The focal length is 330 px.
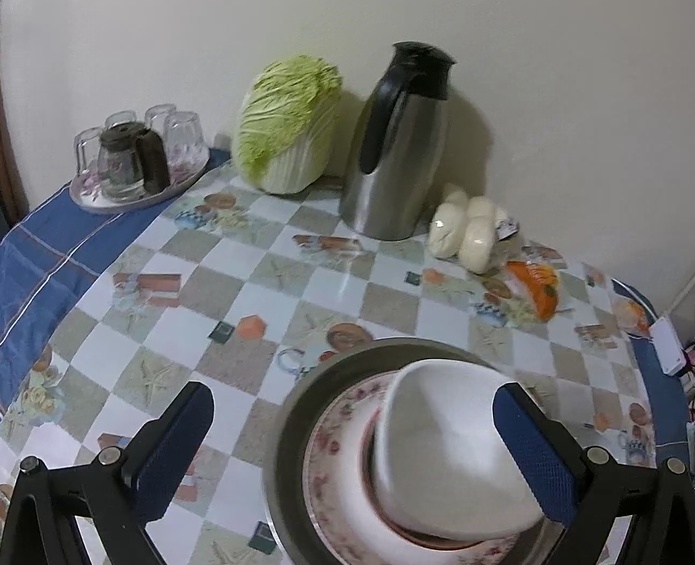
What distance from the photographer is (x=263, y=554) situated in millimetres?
181

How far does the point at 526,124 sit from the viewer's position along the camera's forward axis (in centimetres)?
43.0

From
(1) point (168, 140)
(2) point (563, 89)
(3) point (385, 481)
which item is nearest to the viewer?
(3) point (385, 481)

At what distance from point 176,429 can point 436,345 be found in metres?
0.24

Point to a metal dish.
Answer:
(299, 459)

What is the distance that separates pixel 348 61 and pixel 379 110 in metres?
0.21

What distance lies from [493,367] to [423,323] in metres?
0.10

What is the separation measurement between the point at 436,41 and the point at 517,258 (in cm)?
37.6

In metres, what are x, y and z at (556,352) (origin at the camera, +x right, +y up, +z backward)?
(0.282, -0.093, -0.376)

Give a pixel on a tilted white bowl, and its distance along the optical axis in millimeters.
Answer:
(439, 443), 198 millimeters

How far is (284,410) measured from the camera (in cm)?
21.6

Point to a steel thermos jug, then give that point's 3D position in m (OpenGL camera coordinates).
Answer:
(399,152), at (0.065, 0.163, -0.391)

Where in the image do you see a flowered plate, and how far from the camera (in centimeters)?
[337,502], 19.3 centimeters

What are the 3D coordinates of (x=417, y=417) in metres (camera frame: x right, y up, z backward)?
(0.045, -0.087, -0.199)

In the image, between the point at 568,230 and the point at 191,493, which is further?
the point at 568,230

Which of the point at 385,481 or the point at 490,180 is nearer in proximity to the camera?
the point at 385,481

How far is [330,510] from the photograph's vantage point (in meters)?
0.18

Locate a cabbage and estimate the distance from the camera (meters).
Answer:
(291, 125), 0.393 meters

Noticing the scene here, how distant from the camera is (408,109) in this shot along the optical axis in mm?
354

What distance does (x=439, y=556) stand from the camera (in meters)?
0.17

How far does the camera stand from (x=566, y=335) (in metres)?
0.40

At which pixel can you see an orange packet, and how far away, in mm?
(536, 287), 415 mm

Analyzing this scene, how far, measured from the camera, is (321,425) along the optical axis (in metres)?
0.22
